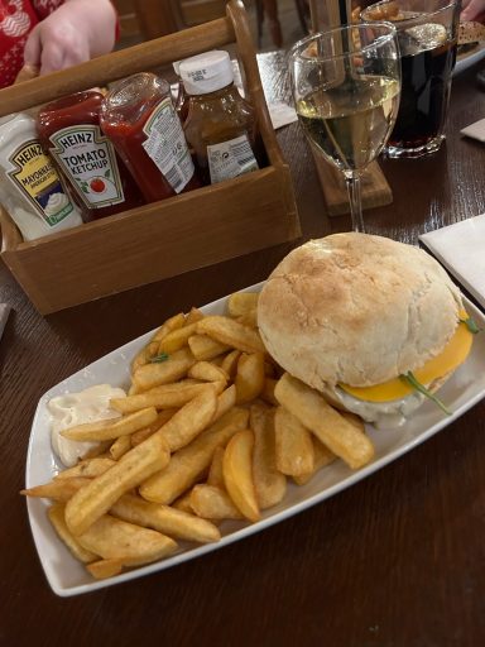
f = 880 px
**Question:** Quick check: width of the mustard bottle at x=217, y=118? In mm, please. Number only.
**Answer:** 53

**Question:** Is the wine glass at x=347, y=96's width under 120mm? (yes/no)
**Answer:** yes

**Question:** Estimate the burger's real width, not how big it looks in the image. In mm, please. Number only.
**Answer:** 123

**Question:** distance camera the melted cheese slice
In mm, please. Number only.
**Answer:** 511

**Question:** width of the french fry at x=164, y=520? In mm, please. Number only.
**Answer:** 15

